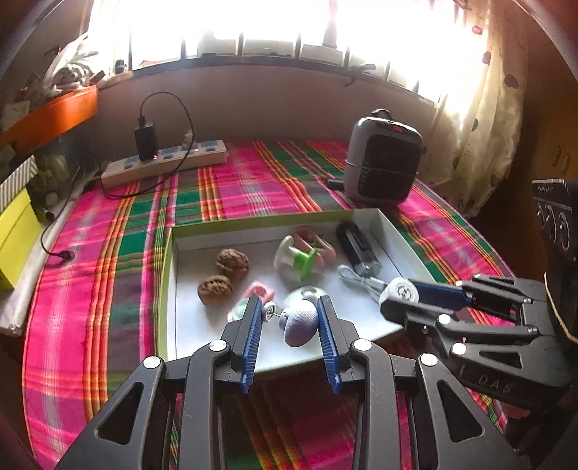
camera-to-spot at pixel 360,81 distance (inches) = 18.2
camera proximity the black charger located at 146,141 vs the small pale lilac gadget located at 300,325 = small pale lilac gadget
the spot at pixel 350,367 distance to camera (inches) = 2.7
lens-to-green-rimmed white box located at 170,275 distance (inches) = 6.9
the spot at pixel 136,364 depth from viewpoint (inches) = 5.1
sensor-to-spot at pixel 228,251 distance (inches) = 7.5
